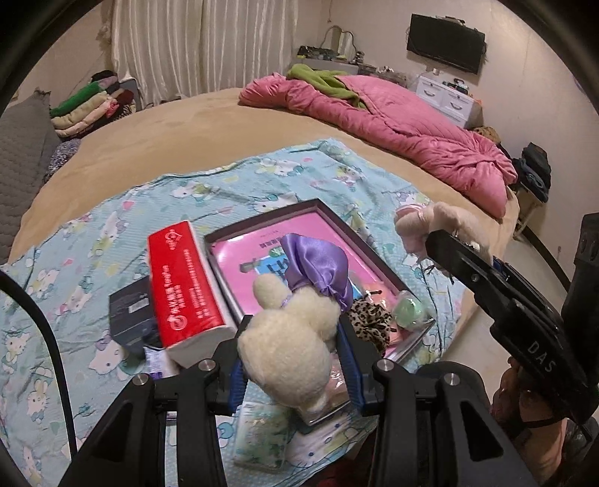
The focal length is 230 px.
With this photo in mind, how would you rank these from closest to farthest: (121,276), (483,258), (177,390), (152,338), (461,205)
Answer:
(177,390) < (483,258) < (152,338) < (121,276) < (461,205)

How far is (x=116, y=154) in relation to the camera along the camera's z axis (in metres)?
0.612

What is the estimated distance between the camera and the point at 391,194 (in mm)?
493

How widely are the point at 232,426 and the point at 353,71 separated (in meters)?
2.999

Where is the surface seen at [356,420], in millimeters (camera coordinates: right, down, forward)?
(75, 198, 231)

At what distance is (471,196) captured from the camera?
0.552 meters

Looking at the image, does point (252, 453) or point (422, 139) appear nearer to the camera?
point (252, 453)

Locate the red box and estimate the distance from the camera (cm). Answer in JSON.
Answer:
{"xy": [184, 285], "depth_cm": 22.8}

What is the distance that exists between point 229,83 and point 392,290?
300.0 cm

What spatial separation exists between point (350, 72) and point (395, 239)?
263.6cm

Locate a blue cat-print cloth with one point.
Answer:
(94, 232)

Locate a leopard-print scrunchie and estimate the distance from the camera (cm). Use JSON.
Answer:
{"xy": [369, 322], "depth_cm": 26.7}

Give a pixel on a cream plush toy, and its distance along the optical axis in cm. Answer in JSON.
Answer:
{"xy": [288, 337], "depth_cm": 8.9}

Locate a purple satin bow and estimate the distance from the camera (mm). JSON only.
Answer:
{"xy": [318, 270], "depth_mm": 116}

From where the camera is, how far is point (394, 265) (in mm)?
368

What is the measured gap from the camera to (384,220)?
17.33 inches

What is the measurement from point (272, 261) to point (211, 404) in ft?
0.971

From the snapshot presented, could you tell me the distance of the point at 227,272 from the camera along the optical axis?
333 mm

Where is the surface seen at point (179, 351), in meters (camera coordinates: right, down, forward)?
(-0.116, 0.089, 0.194)

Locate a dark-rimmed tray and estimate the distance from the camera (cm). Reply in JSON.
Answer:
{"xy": [262, 221], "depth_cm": 39.0}

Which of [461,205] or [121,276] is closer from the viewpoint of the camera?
[121,276]

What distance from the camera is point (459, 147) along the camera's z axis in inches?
24.89

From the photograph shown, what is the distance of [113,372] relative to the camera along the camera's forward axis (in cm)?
22.0
